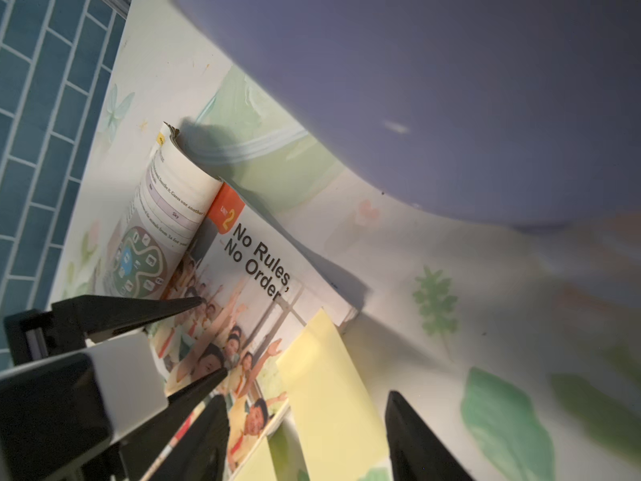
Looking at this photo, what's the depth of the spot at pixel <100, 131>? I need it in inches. The camera is 17.5 inches from the spot at pixel <100, 131>.
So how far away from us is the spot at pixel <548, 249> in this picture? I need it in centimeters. Estimated at 13.7 centimeters.
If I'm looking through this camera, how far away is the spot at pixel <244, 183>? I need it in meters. It's roughly 0.243 meters from the lens.
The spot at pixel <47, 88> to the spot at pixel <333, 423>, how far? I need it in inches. That's roughly 25.8 inches.
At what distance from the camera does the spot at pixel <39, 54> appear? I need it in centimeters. 42.3 centimeters from the camera.
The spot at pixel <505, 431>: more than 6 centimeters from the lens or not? Yep
